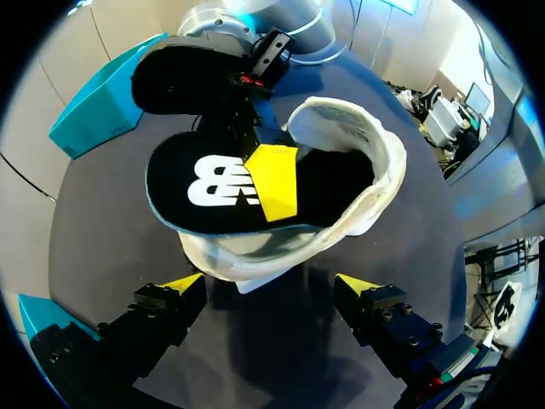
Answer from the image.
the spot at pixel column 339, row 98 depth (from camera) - 0.30 meters.
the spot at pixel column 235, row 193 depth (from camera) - 0.09 meters.
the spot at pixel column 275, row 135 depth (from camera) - 0.10 meters.
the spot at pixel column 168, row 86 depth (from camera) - 0.09 meters.
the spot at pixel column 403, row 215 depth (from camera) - 0.21 meters.
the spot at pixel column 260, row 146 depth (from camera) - 0.09 meters.
